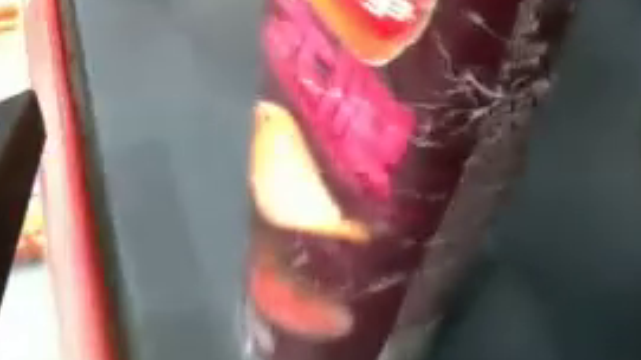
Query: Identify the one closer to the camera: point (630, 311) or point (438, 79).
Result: Point (438, 79).
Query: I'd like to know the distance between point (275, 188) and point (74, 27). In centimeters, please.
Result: 21.6 cm.
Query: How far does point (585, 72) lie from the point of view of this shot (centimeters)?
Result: 36.3 cm.
